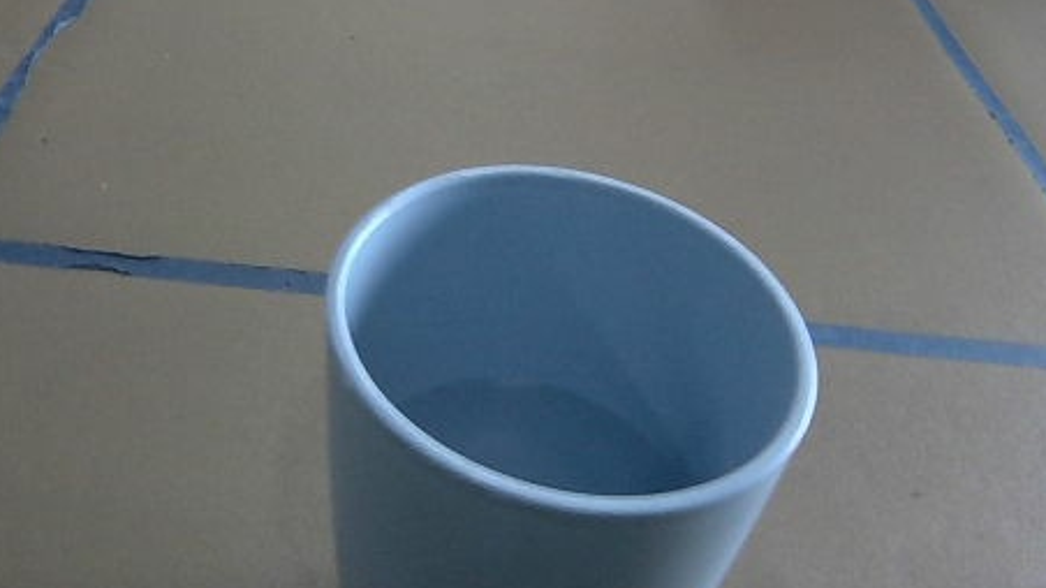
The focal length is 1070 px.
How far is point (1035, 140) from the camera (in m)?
0.45
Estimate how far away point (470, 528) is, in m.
0.15
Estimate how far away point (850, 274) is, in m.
0.36
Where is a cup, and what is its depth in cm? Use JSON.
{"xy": [570, 394], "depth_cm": 22.0}
